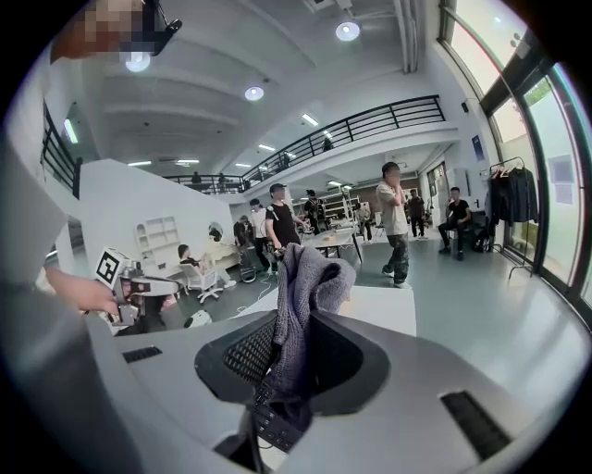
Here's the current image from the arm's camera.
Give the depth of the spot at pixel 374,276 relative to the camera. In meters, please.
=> 2.070 meters.
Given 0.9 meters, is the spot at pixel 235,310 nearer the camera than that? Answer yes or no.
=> No.
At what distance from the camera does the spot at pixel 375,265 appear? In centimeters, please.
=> 245.1 centimeters.
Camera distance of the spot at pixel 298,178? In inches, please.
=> 168.4 inches.
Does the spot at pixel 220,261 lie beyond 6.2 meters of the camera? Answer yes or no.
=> No.
